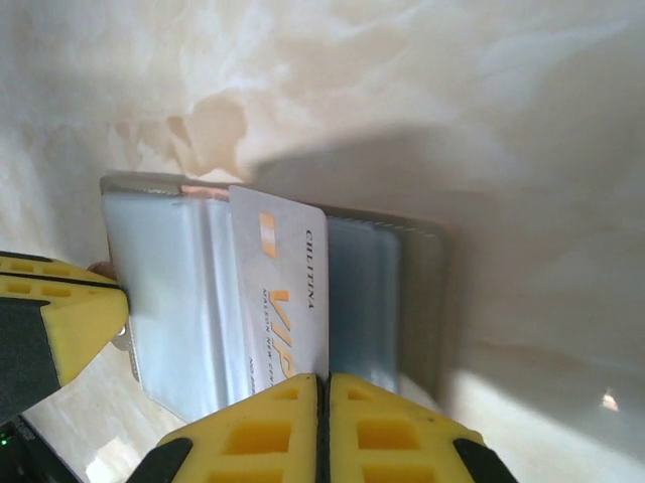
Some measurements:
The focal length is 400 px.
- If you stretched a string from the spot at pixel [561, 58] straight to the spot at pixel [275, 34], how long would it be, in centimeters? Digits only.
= 7.0
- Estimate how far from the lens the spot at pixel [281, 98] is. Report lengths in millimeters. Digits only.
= 111
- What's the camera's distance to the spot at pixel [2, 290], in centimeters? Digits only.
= 14.1
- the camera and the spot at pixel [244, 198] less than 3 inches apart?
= No
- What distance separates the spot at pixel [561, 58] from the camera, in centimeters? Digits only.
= 7.2
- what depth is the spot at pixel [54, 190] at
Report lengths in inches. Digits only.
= 8.3
